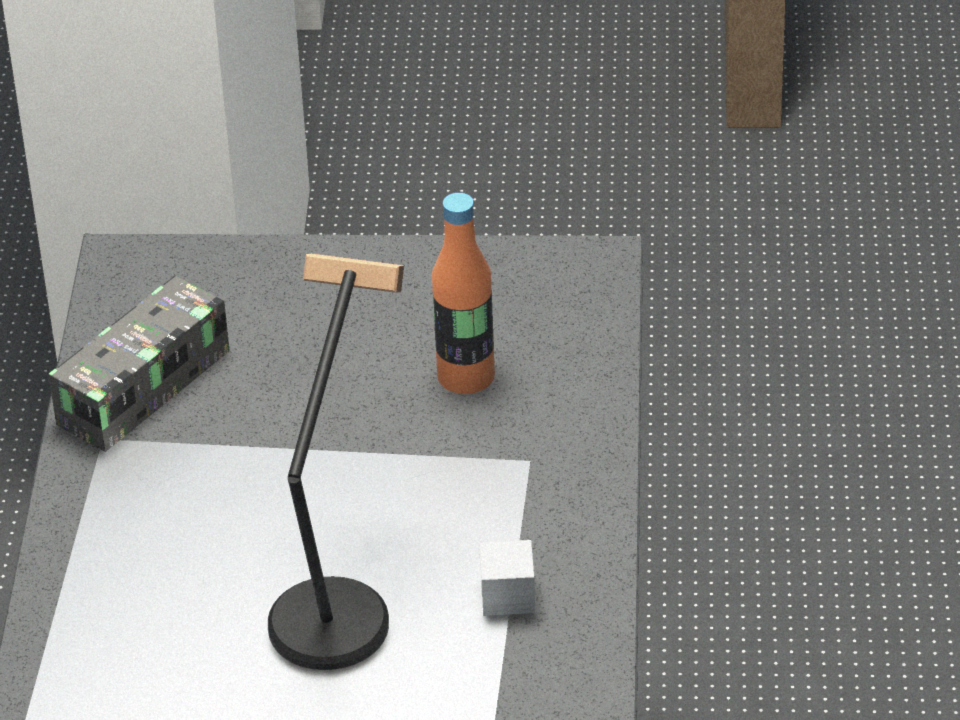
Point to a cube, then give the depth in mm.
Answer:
[507, 577], 3255 mm

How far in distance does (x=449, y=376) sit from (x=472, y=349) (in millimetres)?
47

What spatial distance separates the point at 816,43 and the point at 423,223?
2.471 feet

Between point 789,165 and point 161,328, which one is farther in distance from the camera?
point 789,165

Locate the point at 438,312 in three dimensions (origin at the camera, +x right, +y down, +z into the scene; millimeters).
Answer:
(-42, -48, 3470)

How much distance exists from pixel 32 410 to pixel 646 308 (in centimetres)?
89.8

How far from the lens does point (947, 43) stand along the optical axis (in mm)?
5418

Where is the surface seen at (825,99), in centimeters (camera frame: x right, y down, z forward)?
(53.9, -40.6, 532.0)

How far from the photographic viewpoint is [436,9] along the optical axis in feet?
18.142

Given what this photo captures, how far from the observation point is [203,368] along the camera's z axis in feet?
11.677

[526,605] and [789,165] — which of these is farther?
[789,165]

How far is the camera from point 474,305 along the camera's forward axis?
3.450 meters

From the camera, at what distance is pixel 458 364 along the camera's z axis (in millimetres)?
3501

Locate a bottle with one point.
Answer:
[462, 303]

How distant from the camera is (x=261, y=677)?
3.237 meters

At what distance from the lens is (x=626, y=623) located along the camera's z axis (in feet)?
10.749

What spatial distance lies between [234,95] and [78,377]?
893mm

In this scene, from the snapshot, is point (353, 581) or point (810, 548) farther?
point (810, 548)

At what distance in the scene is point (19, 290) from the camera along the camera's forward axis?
198.32 inches
